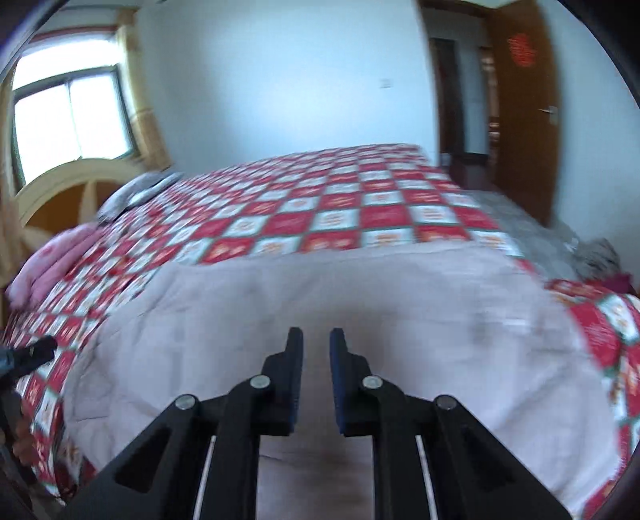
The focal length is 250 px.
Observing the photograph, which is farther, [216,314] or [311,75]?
[311,75]

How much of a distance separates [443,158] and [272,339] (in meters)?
2.42

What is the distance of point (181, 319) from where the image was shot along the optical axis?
0.773ft

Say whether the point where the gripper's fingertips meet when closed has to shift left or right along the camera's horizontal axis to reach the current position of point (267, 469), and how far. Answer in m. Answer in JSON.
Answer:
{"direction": "left", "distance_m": 0.030}

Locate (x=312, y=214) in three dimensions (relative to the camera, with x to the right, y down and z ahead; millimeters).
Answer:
(-3, -118, 495)

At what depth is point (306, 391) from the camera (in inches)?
5.92

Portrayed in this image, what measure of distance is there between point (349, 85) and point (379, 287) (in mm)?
2121

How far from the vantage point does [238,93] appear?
5.579 feet

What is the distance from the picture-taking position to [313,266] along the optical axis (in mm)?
255

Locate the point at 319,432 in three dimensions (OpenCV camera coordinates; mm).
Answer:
(4, 102, 132)

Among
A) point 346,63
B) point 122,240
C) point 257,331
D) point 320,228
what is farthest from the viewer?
point 346,63

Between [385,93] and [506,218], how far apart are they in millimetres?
1429

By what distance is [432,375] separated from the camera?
0.14 metres

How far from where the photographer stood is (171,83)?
1568mm

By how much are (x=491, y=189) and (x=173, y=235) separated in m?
2.81

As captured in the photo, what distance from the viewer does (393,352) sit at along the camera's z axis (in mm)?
159

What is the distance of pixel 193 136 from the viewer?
1957 millimetres

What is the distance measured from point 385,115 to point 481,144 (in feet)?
7.81

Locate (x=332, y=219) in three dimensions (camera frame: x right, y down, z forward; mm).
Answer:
(36, -99, 458)

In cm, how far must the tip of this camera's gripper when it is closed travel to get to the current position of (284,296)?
10.4

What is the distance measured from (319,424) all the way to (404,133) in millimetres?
2248

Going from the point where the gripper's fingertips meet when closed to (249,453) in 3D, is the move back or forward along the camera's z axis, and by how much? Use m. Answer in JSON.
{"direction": "back", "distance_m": 0.084}

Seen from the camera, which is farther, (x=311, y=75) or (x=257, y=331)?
(x=311, y=75)

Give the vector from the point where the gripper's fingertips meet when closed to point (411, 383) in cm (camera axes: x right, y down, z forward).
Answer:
(6.2, 3.5, 0.9)

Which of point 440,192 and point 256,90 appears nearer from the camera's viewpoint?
point 440,192

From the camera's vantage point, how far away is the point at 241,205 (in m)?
0.64

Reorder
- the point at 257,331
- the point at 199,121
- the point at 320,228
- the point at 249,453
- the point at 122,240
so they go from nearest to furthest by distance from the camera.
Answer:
the point at 249,453
the point at 257,331
the point at 320,228
the point at 122,240
the point at 199,121
